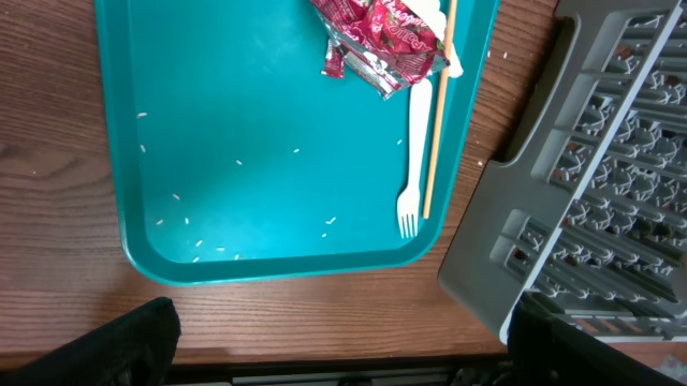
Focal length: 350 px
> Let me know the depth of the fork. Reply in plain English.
The camera is 36.3 cm from the fork.
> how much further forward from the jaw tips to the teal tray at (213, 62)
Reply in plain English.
Around 20.3 cm forward.
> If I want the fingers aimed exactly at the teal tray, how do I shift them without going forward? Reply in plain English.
Shift it 9.7 cm left and 4.6 cm up.
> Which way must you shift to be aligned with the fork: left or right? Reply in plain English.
Right for the fork.
